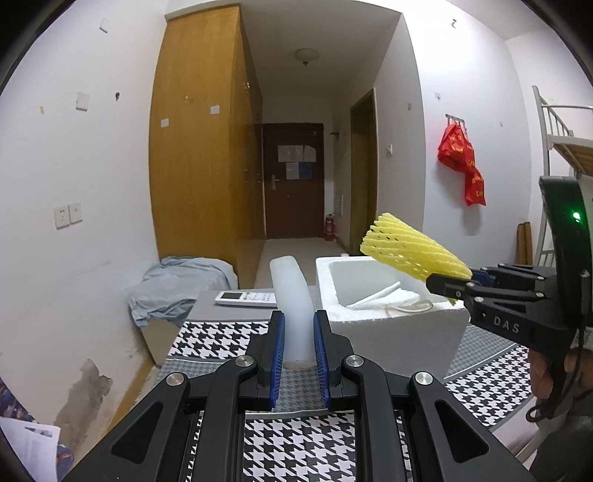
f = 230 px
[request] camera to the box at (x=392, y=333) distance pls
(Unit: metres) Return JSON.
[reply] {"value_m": 0.201}
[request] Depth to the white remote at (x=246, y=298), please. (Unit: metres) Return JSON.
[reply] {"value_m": 0.533}
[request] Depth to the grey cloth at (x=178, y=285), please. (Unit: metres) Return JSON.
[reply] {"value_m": 1.138}
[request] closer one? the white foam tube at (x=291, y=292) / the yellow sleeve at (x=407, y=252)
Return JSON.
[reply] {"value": "white foam tube"}
